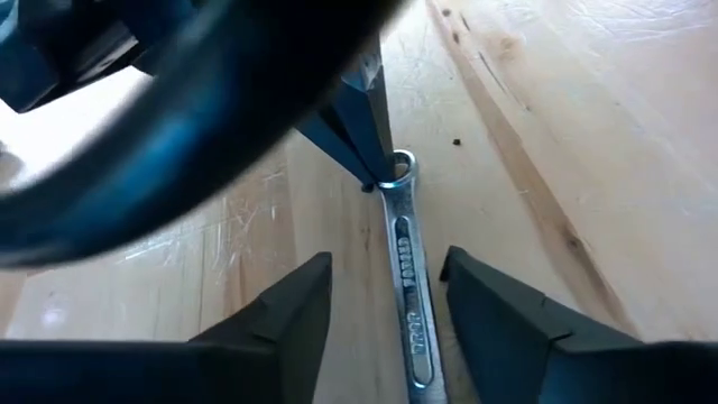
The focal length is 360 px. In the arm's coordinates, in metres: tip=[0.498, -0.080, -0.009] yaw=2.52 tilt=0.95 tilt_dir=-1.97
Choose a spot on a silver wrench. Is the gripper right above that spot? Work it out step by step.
Silver wrench: pixel (410, 294)
Going straight down, the gripper lands at: (395, 268)
Error right in the image ≈ 0.005 m
Error up in the image ≈ -0.010 m
Image right, in the arm's axes = (cos(yaw), sin(yaw)) = (cos(2.52), sin(2.52)) = (-0.813, 0.582)
Image up, in the arm's axes = (-sin(yaw), cos(yaw)) = (-0.582, -0.813)
Move = error right × image right + error up × image up = 0.005 × (-0.813, 0.582) + (-0.010) × (-0.582, -0.813) = (0.002, 0.011) m
Target = tip + move = (0.498, -0.080) + (0.002, 0.011) = (0.500, -0.069) m
Length of the move = √(0.002² + 0.011²) = 0.011 m
Lined up (within 0.02 m)? 0.011 < 0.02, so yes
